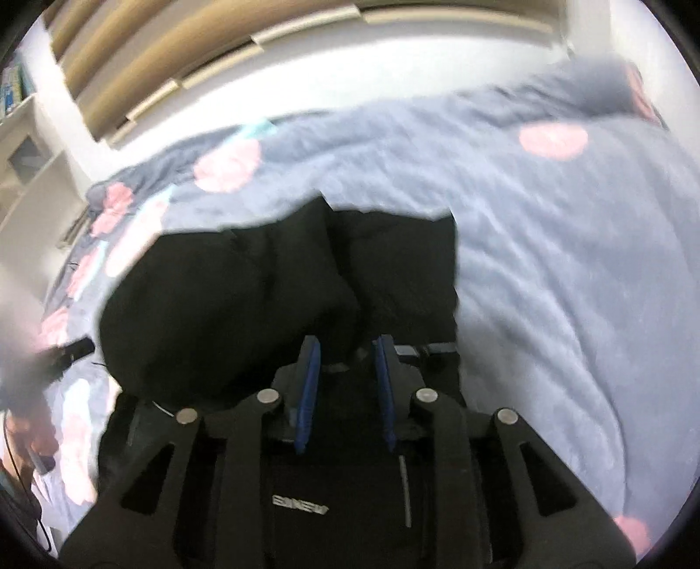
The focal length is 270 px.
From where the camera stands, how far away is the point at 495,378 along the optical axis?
9.35 inches

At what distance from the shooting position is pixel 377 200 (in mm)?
423

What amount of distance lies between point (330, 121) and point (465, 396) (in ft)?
2.04

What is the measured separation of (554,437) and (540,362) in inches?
3.43

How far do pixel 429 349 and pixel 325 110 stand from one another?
0.69 meters

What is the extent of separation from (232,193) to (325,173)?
218 mm

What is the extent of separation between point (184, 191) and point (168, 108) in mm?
334

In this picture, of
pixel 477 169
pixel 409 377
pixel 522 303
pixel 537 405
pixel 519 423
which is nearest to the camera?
pixel 519 423

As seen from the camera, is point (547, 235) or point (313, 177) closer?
point (547, 235)

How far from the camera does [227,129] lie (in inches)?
25.78

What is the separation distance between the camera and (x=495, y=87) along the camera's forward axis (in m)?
0.47

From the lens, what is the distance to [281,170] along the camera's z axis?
54.6cm

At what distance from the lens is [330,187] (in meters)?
0.47

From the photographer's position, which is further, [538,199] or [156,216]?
[156,216]

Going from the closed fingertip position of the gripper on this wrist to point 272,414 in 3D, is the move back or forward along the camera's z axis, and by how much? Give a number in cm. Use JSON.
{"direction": "back", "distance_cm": 5.7}

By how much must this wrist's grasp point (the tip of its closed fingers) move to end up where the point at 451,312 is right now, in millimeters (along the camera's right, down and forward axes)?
(112, -10, 146)

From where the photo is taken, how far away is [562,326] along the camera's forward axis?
242 millimetres

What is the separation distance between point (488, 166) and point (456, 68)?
0.36m

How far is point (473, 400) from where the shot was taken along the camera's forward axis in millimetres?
232

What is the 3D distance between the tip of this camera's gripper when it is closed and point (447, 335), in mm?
168

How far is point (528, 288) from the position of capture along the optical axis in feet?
0.92

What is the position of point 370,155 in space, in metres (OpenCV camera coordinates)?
(0.048, -0.263, 0.493)

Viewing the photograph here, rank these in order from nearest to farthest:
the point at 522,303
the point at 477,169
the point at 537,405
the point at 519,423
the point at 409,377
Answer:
the point at 519,423
the point at 409,377
the point at 537,405
the point at 522,303
the point at 477,169

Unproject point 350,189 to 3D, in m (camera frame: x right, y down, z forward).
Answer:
(0.008, -0.171, 0.453)

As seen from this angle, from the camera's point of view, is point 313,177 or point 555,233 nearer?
point 555,233

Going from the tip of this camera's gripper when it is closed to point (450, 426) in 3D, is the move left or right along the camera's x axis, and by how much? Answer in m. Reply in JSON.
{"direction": "right", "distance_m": 0.028}

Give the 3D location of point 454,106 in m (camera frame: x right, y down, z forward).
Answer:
(0.245, -0.411, 0.478)
